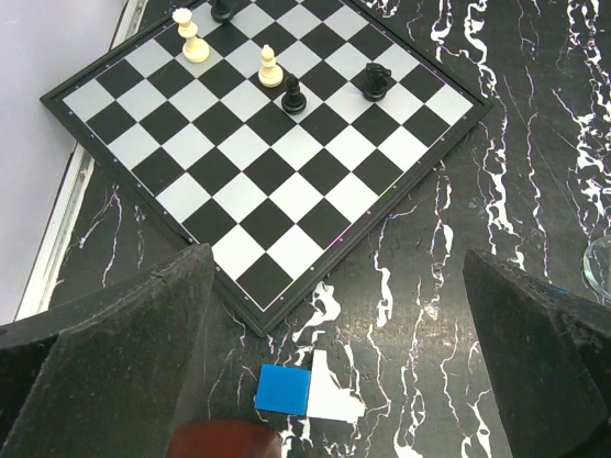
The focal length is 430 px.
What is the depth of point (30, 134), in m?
0.39
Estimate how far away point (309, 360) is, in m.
0.36
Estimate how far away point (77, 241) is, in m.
0.39
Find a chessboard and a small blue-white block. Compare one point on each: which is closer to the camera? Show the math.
Chessboard: at (240, 176), depth ≈ 39.3 cm
Small blue-white block: at (284, 387), depth ≈ 32.2 cm
Depths: 32.2 < 39.3
Closer to the camera: small blue-white block
